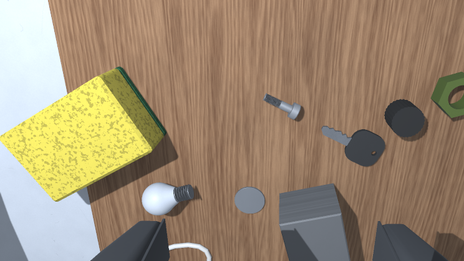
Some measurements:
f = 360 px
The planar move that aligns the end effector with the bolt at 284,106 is 0.9 cm to the right and 0.5 cm up.
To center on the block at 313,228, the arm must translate right.
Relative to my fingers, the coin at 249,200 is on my left.
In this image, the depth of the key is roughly 26.5 cm.
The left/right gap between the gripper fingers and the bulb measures 8.0 cm to the left.
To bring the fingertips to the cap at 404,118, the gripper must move 8.9 cm to the right, 0.0 cm up and 13.4 cm forward.
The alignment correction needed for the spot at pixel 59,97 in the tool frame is 15.9 cm to the left and 0.7 cm up.
